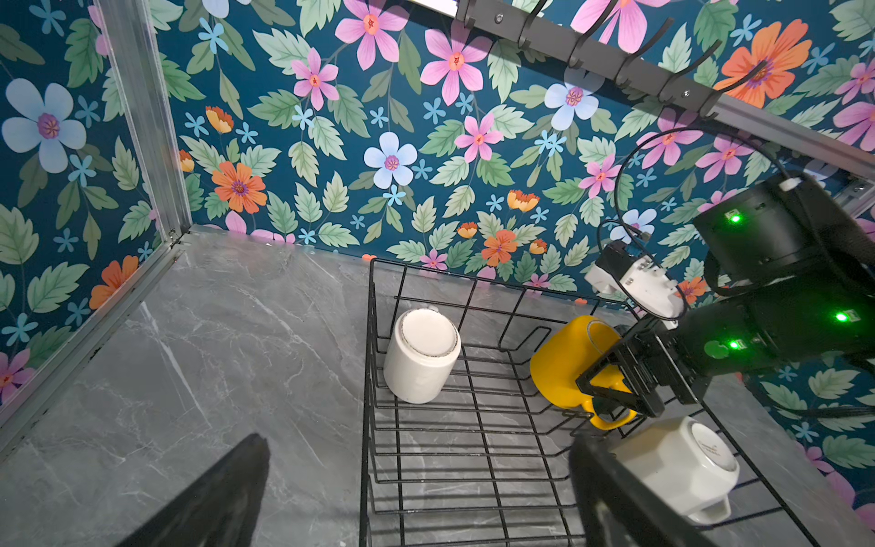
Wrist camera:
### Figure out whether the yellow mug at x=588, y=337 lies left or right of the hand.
Right!

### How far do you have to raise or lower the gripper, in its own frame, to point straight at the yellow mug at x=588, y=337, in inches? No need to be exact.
Shift 5 inches down.

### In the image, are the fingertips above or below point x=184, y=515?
The fingertips appear above point x=184, y=515 in the image.

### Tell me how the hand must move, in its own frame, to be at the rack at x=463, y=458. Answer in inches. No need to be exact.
Move the gripper 2 inches to the right, 10 inches down and 7 inches forward.

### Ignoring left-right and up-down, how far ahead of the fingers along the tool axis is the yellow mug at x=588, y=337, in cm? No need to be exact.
Estimated 22 centimetres.

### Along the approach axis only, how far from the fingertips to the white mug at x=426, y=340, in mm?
220 millimetres along the approach axis.

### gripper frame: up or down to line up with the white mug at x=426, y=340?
The gripper should go down.

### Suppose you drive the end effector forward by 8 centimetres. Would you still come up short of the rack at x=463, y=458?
yes

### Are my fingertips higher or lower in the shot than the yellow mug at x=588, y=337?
In the shot, the fingertips appear lower than the yellow mug at x=588, y=337.

